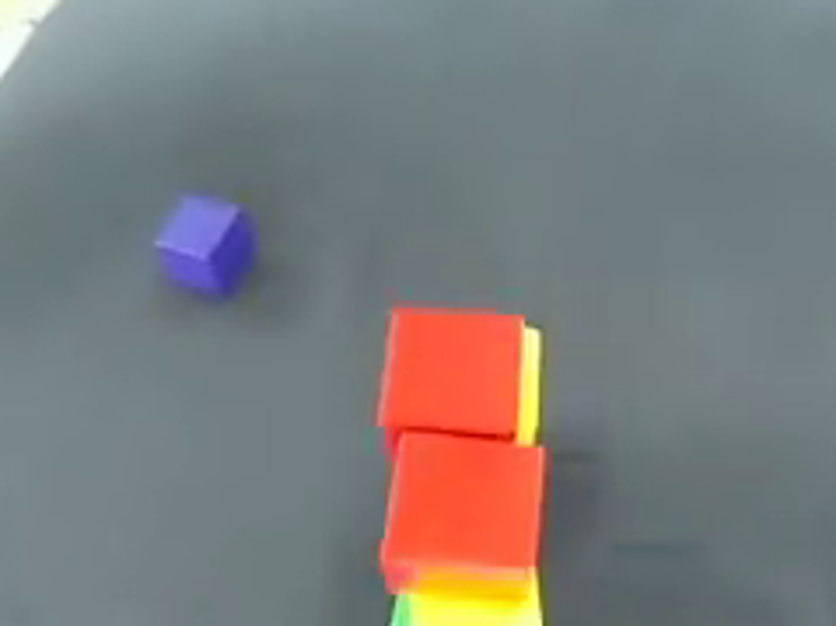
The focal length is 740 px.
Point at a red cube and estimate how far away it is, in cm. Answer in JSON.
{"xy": [463, 494], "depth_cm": 15.1}
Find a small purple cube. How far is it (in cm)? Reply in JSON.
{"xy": [208, 243], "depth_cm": 28.8}
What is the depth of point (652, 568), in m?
0.27
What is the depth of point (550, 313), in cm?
31.6
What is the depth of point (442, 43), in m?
0.40
